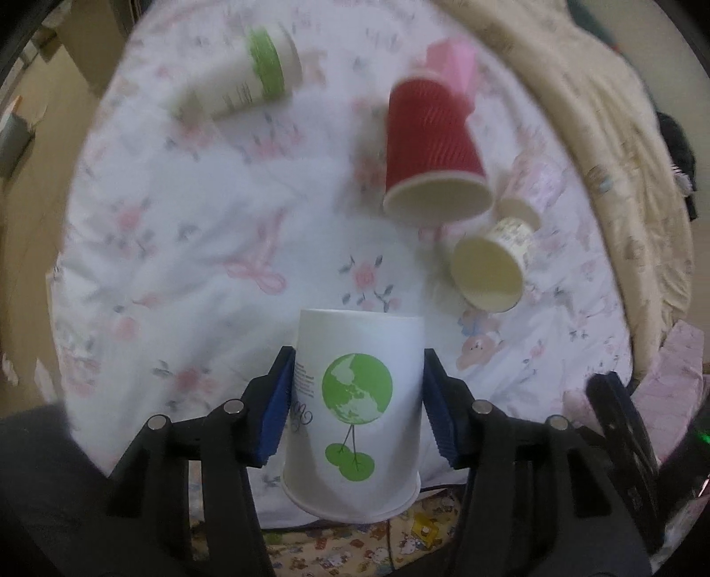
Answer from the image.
What's the distance to the white paper cup located at (355, 413) from the camera position (mm)?
About 85 millimeters.
Estimate depth: the surface at (483, 199). [mm]
Close to 183 millimeters.
What distance separates the surface at (546, 199) from the camera (mm)?
It's roughly 223 millimeters from the lens.
What depth does the camera see the surface at (435, 404) at (mm)?
87 millimeters from the camera.
Please report the distance between the lens and the surface at (143, 373). [mm]
144 millimeters.
Give the depth of the surface at (342, 400) relative to the camera. [mm]
Roughly 86 millimeters.
